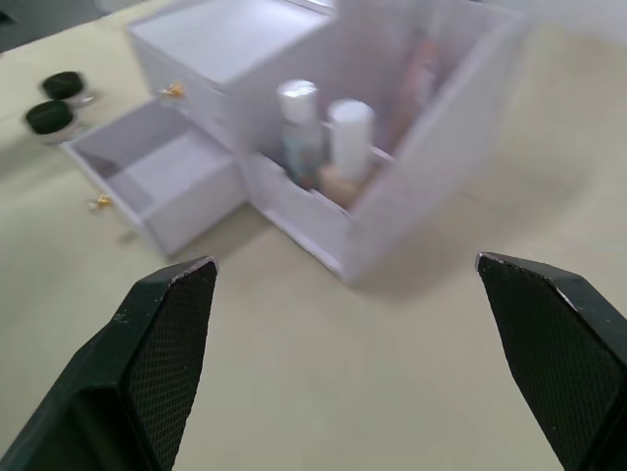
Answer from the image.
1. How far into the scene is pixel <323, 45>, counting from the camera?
29.7 centimeters
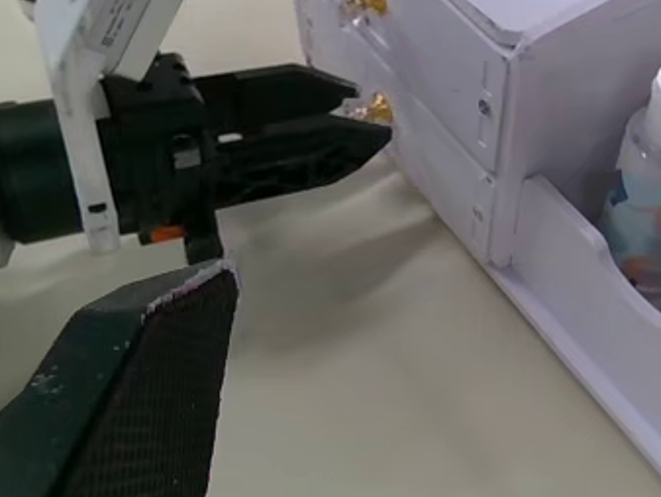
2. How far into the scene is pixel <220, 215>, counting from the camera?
33.4 centimeters
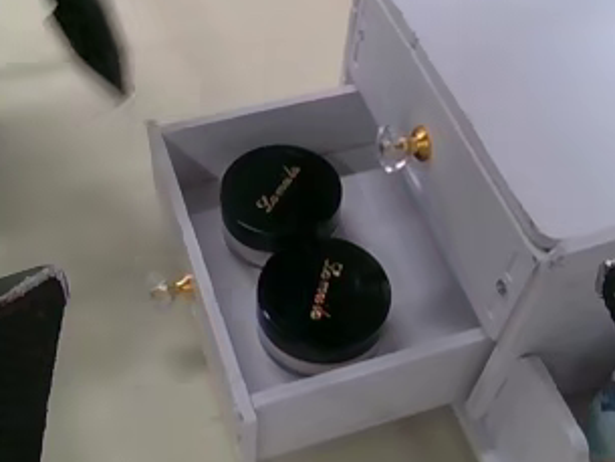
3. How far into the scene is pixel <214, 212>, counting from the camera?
36.4 centimeters
